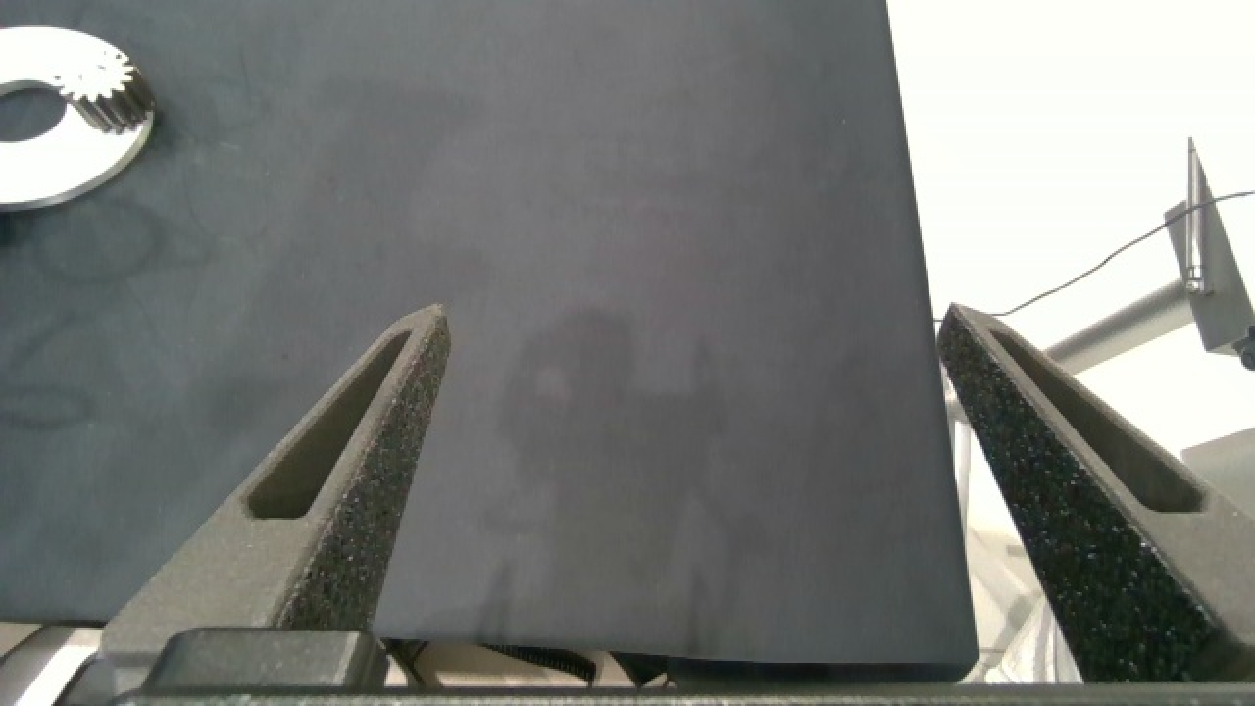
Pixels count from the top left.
The small silver-grey toothed metal gear @ (106, 91) is approximately 40mm in width.
Along the camera's viewing axis, the small silver-grey toothed metal gear @ (106, 91) is 377mm out.
